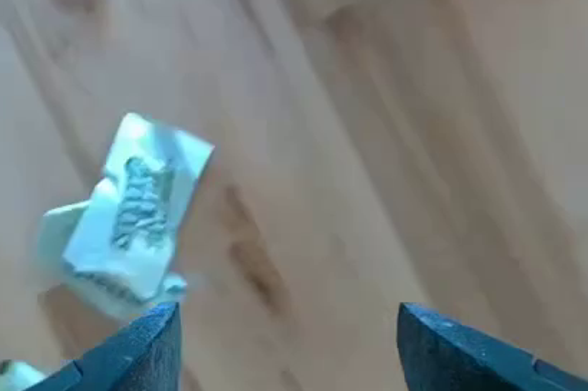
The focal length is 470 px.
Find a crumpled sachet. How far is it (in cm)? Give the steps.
Pixel: (131, 218)
Endpoints: (88, 302), (175, 128)
Size in pixels = √((175 − 88)² + (302 − 128)²) = 195 px
True size ≈ 7.3 cm
Distance = focal length × true size ÷ size in pixels = 470 × 7.3 ÷ 195 = 17.6 cm
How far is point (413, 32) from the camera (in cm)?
16.2
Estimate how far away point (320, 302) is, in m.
0.170
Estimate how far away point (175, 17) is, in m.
0.169
